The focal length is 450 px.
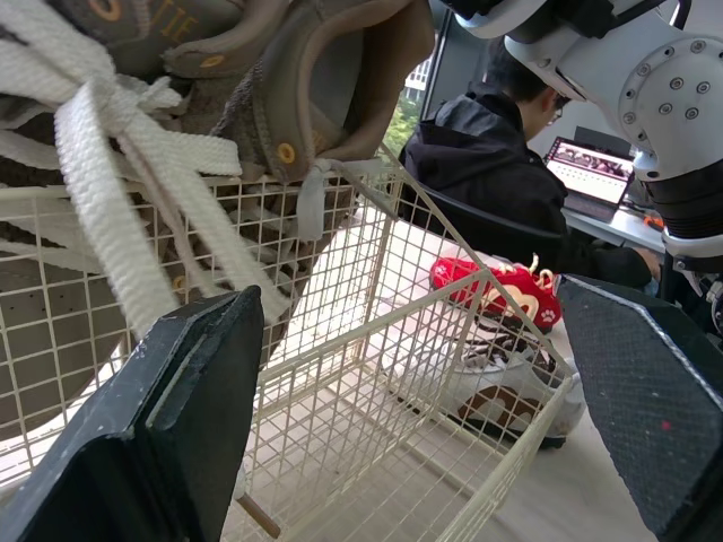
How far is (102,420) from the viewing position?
5.6 centimetres

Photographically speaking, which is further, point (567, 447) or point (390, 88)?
point (567, 447)

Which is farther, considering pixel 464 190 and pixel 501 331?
pixel 464 190

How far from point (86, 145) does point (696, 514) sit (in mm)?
142

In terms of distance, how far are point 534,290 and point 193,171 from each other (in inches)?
17.47

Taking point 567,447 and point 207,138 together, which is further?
point 567,447

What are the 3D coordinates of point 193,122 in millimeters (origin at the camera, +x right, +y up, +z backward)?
(-61, 52, -155)

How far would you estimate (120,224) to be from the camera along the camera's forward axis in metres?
0.109

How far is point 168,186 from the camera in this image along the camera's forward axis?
0.442 ft

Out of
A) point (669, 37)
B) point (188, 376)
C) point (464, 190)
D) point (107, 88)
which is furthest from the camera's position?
point (464, 190)

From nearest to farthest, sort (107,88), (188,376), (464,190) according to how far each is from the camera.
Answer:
(188,376)
(107,88)
(464,190)

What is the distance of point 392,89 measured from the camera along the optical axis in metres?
0.220

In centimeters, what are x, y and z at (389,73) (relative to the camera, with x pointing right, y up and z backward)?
(1.0, 9.5, -21.4)

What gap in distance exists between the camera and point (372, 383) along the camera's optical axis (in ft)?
1.217

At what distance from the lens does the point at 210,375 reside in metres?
0.067

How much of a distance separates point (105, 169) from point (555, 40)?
0.219 meters

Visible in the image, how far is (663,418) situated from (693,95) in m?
0.207

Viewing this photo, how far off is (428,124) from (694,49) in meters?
0.745

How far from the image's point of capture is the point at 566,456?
34.5 cm

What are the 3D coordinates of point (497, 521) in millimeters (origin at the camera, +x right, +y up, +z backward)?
(82, -159, -281)

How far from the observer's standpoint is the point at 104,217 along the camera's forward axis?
10.8cm

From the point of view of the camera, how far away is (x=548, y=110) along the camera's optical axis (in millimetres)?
958

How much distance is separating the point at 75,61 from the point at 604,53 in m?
0.227
